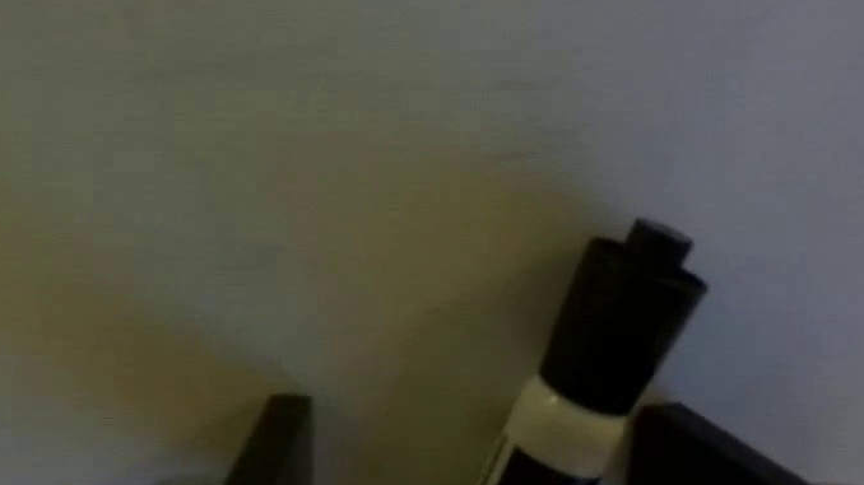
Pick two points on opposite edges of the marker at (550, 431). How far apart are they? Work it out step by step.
Actual size ≈ 1.7 cm
Opposite edges: (512, 412), (610, 463)
Size in pixels = √((610 - 512)² + (463 - 412)²) = 110 px
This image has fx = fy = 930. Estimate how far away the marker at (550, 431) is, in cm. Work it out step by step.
Depth = focal length × actual size / size in pixels = 930 × 1.7 / 110 = 14.4 cm
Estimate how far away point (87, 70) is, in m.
0.144
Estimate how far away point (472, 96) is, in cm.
14.3
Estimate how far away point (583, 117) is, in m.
0.144
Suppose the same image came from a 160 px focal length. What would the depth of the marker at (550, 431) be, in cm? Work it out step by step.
Depth = focal length × actual size / size in pixels = 160 × 1.7 / 110 = 2.5 cm
